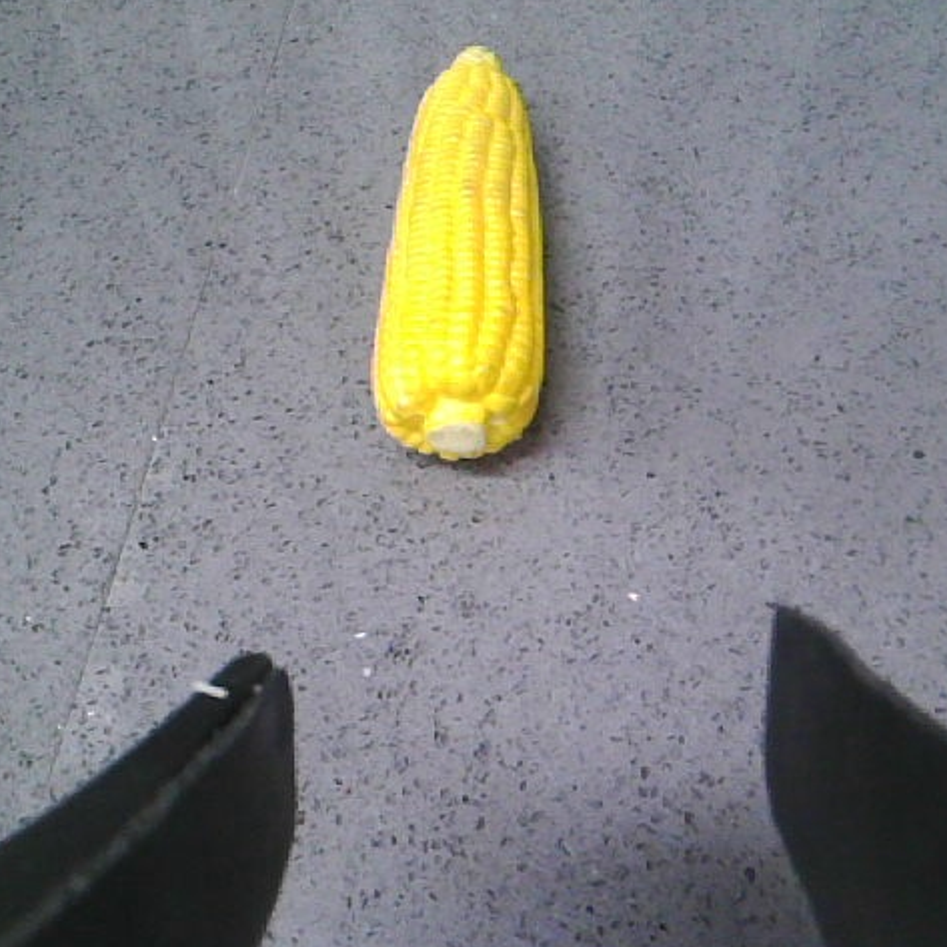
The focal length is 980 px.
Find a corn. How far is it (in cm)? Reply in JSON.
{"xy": [457, 361], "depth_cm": 27.2}
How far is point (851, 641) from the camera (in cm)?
27.0
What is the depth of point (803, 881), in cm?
10.8
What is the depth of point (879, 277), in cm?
34.7
